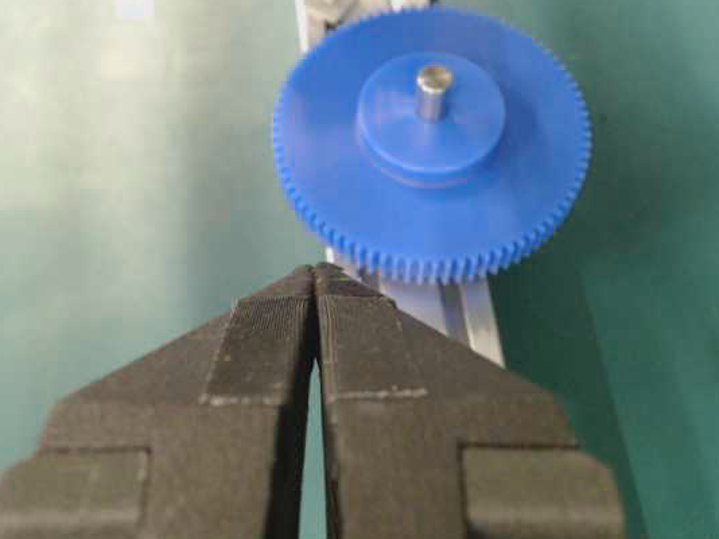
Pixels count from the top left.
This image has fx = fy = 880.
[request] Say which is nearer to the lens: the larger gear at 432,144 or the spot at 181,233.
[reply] The larger gear at 432,144.
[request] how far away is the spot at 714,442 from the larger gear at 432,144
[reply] 15.1 centimeters.
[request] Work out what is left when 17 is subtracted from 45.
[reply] Subtracting 17 from 45 leaves 28.
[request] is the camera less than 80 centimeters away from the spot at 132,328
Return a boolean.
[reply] True
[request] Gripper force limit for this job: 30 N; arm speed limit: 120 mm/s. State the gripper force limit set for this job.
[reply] 30 N
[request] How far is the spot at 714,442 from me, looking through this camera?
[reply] 32.7 centimeters.
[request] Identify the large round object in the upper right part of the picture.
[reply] It is a blue toothed gear.
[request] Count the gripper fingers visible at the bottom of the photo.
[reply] There are two gripper fingers.
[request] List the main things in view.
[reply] Blue gear, metal pin, metal rail, gripper fingers, green surface
